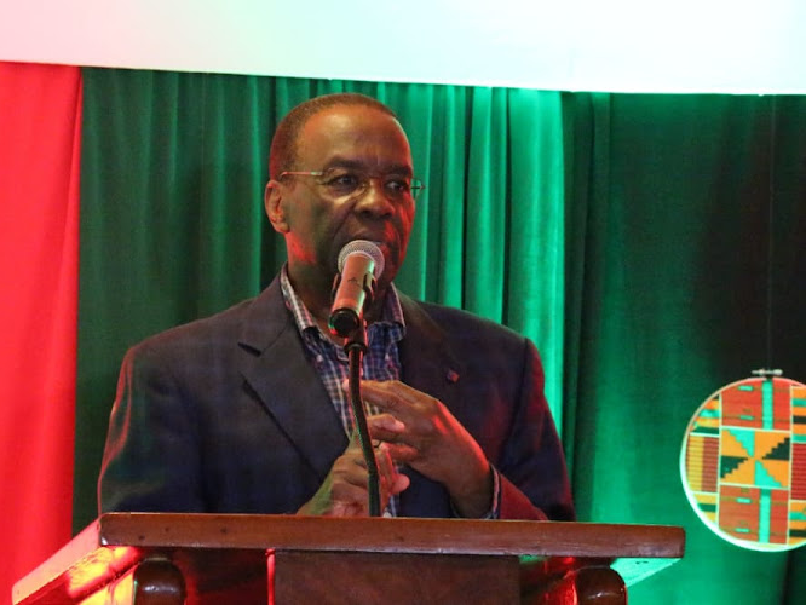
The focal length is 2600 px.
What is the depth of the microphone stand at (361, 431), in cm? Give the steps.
Edge pixels: (353, 330), (372, 516)
Real size across the view ≈ 22.4 cm
Size in the image = √((372 − 353)² + (516 − 330)²) = 187 px
Depth = focal length × real size ÷ size in the image = 2600 × 22.4 ÷ 187 = 311.4 cm
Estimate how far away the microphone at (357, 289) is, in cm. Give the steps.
Edge pixels: (361, 239), (346, 338)
Real size across the view ≈ 12.6 cm
Size in the image = √((361 − 346)² + (338 − 239)²) = 100 px
Depth = focal length × real size ÷ size in the image = 2600 × 12.6 ÷ 100 = 327.6 cm
